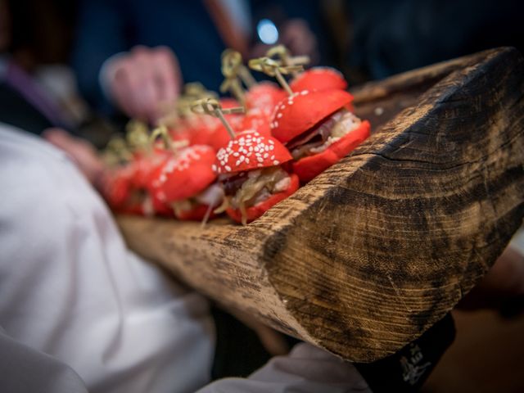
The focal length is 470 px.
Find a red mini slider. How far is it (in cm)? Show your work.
Pixel: (318, 129)
Edges: (280, 141), (366, 120)
Size in pixels = sqrt((366 - 280)^2 + (141 - 120)^2) = 89 px
Real size: about 5.1 cm
Depth = focal length * real size / size in pixels = 470 * 5.1 / 89 = 26.9 cm
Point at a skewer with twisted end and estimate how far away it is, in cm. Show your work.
Pixel: (216, 111)
Edges: (194, 101), (243, 112)
Size in pixels = sqrt((243 - 194)^2 + (112 - 101)^2) = 50 px
Real size: about 2.9 cm
Depth = focal length * real size / size in pixels = 470 * 2.9 / 50 = 27.3 cm
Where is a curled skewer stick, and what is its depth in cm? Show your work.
Pixel: (232, 74)
Edges: (228, 49), (241, 104)
Size in pixels = sqrt((241 - 228)^2 + (104 - 49)^2) = 57 px
Real size: about 3.8 cm
Depth = focal length * real size / size in pixels = 470 * 3.8 / 57 = 31.3 cm
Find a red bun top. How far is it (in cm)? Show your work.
Pixel: (305, 111)
Edges: (271, 128), (346, 92)
Size in pixels = sqrt((346 - 271)^2 + (128 - 92)^2) = 83 px
Real size: about 4.7 cm
Depth = focal length * real size / size in pixels = 470 * 4.7 / 83 = 26.6 cm
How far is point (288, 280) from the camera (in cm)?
21.6
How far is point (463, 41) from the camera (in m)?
0.466
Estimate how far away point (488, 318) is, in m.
0.467
